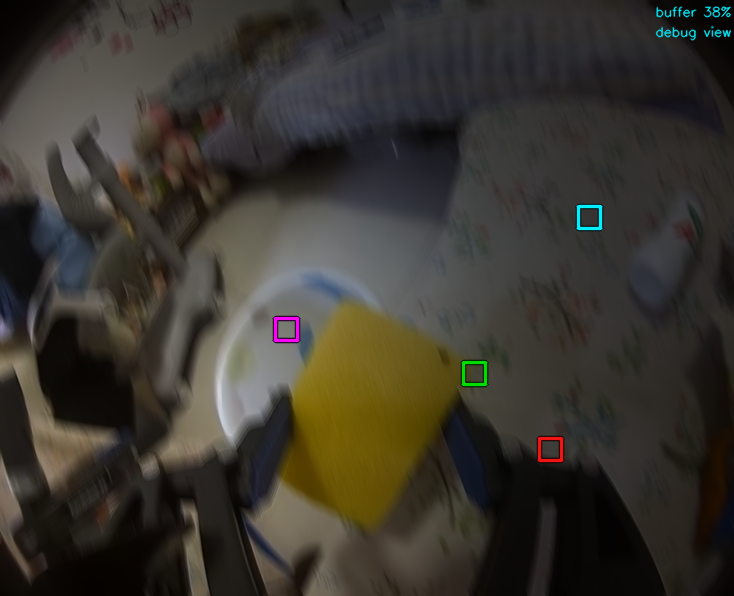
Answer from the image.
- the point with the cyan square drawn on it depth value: 14.7 centimetres
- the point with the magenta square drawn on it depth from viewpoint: 31.9 centimetres
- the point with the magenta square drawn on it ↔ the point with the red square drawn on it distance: 28.5 centimetres
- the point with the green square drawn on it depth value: 15.2 centimetres
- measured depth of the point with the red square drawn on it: 11.2 centimetres
